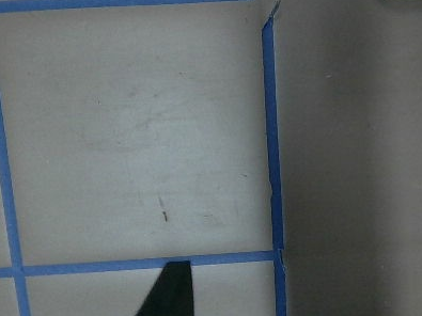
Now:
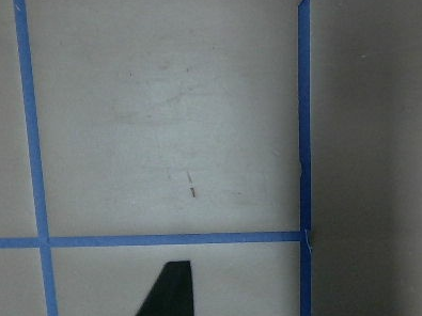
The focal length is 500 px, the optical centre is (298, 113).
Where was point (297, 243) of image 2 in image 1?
[271, 263]
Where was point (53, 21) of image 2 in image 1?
[20, 53]
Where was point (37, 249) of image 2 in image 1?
[12, 279]
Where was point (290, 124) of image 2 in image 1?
[258, 145]
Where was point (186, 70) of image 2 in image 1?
[154, 96]
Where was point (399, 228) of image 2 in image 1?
[370, 244]
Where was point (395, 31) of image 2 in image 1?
[358, 51]
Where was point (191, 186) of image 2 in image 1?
[163, 210]
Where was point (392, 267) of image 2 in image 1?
[366, 282]
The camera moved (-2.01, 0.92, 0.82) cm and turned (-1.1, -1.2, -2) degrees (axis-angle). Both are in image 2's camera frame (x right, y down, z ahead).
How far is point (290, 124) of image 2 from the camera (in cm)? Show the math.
Same point in image 1: (258, 145)
Lens distortion: small
Corrected for the turn = (258, 145) rotated by (1.1, 1.2, 2) degrees = (268, 134)
Shift in x = 268 - 290 = -22 px
Pixels from centre = 268 - 298 = -30 px
Depth = (focal length * move right - pixels from centre * move ahead) / shift = (500 * (-2.01) - (-30) * 0.82) / (-22) = (-1005 - (-24.6)) / (-22) = -980.4 / (-22) = 44.6 cm
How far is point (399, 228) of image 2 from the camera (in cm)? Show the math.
Same point in image 1: (370, 244)
Lens distortion: small
Corrected for the turn = (370, 244) rotated by (1.1, 1.2, 2) degrees = (376, 237)
Shift in x = 376 - 399 = -23 px
Pixels from centre = 376 - 298 = 78 px
Depth = (focal length * move right - pixels from centre * move ahead) / shift = (500 * (-2.01) - 78 * 0.82) / (-23) = (-1005 - 63.96) / (-23) = -1068.96 / (-23) = 46.5 cm
